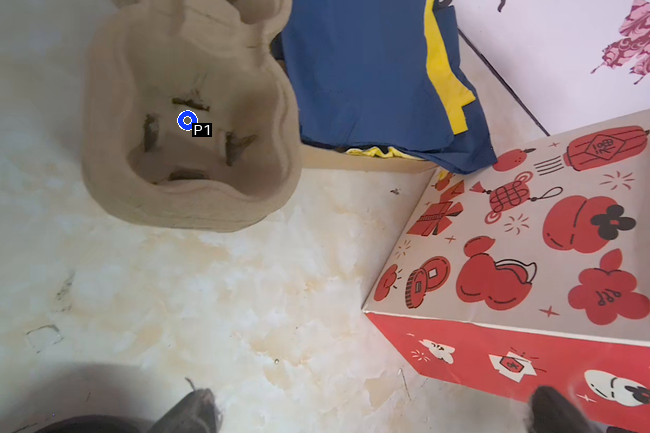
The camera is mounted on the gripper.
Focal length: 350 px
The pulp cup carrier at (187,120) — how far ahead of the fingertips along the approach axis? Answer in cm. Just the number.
15.9
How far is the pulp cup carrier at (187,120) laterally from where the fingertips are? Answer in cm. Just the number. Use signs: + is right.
-11.0
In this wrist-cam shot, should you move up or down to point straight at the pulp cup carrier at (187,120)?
up
